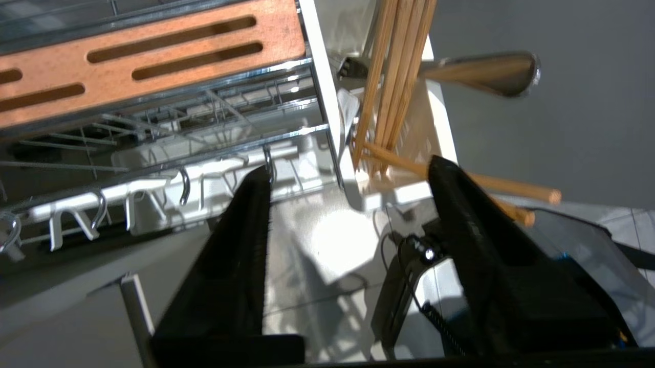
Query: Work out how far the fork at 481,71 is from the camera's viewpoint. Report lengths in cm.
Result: The fork at 481,71 sits about 18.1 cm away.
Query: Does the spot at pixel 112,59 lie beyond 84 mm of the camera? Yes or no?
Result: Yes.
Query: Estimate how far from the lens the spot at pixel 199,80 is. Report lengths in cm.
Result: The depth is 21.1 cm.
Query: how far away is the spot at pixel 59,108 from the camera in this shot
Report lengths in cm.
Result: Somewhere near 20.7 cm.
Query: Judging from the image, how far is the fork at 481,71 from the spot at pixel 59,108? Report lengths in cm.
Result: roughly 25.2 cm
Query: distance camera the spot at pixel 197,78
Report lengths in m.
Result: Depth: 0.210 m.
